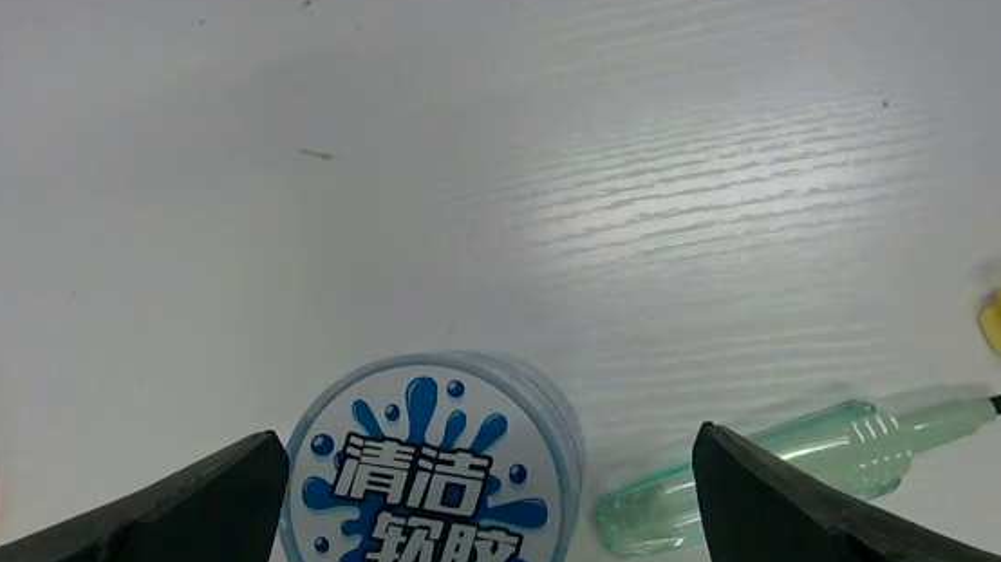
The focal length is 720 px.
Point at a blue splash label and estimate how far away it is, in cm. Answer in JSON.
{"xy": [427, 528], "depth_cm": 14.8}
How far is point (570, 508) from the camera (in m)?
0.147
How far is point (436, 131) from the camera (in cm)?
22.1
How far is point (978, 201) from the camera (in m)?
0.203
